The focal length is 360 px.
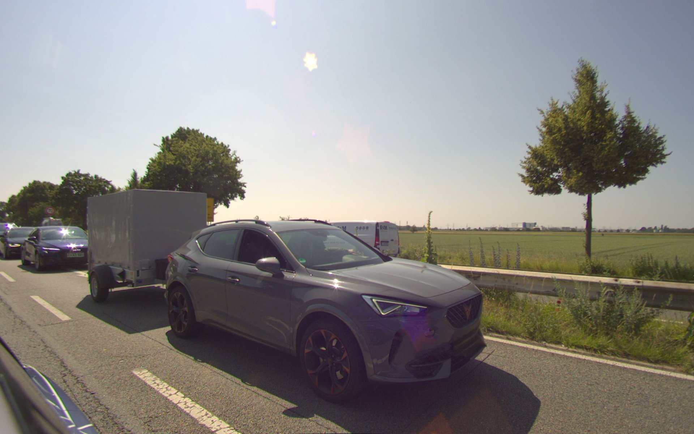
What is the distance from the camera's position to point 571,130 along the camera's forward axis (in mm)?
16113

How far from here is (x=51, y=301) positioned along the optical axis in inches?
280

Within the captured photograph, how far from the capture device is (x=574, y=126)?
52.4 ft

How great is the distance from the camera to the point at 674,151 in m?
15.1

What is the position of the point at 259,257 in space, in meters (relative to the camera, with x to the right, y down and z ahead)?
(-1.02, 0.50, 4.48)

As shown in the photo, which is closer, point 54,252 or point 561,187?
point 54,252

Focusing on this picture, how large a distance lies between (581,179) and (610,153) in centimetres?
145

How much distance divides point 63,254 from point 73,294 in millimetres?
4916

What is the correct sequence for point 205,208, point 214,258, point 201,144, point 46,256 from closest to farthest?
point 214,258
point 205,208
point 46,256
point 201,144

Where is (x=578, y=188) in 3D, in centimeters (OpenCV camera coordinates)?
(1039, -118, 1583)

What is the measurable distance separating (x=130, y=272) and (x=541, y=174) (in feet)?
61.7

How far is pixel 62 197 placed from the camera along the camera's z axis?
66371 millimetres

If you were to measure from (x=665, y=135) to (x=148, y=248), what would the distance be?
1914 centimetres

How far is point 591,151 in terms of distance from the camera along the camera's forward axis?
52.0 feet

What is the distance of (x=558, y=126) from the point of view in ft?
53.6

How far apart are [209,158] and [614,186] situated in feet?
113

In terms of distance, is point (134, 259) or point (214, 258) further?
point (134, 259)

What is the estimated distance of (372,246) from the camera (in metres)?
4.58

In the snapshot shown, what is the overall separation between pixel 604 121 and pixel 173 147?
34.6m

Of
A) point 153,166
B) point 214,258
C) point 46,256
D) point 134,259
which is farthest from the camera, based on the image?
point 153,166

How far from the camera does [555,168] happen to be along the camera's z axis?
57.9 ft

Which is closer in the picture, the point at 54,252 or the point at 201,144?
the point at 54,252

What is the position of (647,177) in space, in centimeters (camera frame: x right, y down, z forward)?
(1418, -174, 1670)
